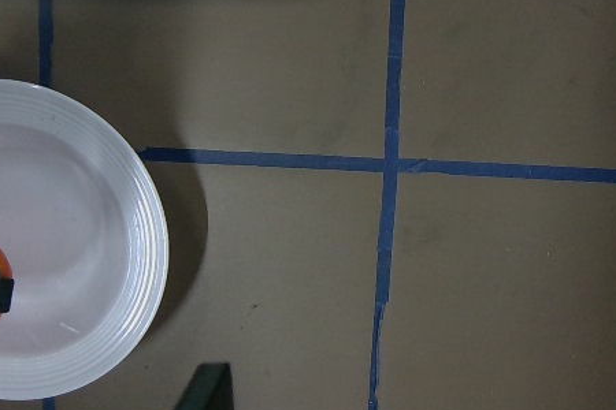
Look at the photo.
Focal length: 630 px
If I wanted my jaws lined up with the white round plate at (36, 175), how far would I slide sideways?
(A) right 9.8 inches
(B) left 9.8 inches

(B)

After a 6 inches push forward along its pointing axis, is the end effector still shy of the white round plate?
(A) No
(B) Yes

(B)

